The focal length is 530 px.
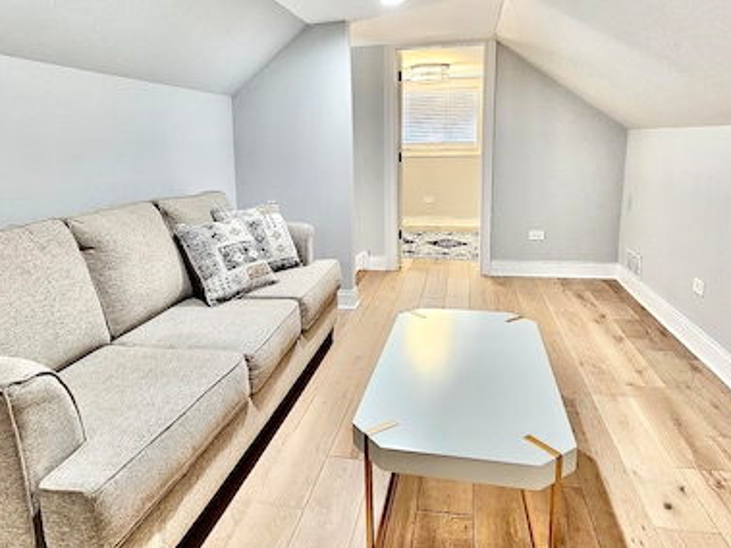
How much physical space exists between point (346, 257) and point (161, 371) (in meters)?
2.20

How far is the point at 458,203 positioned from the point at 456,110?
126 cm

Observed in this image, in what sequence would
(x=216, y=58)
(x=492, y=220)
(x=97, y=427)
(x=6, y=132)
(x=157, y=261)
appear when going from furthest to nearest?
(x=492, y=220), (x=216, y=58), (x=157, y=261), (x=6, y=132), (x=97, y=427)

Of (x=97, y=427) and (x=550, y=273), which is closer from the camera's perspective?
(x=97, y=427)

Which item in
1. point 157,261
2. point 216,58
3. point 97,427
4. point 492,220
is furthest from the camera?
point 492,220

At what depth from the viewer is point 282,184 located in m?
3.77

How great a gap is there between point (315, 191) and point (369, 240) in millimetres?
1368

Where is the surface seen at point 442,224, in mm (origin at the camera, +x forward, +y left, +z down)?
(7363, -1060, -724)

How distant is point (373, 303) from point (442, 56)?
11.6 ft

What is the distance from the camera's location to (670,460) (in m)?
2.16

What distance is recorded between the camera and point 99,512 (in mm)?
1192

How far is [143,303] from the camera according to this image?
230cm

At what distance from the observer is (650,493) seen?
1975 millimetres

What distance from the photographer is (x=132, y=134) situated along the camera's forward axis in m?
2.76

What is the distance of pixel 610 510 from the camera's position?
189cm

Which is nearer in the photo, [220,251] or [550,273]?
[220,251]

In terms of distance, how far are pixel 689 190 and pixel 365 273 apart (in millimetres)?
2669

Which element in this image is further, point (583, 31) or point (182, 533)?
point (583, 31)

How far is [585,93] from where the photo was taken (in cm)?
405

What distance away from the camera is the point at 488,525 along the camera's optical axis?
1.84 m

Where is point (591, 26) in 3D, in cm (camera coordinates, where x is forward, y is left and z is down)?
(260, -114, -127)

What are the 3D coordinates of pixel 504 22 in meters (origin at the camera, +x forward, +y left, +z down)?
(3.67, -1.00, -1.83)

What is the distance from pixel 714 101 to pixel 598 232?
7.28 ft
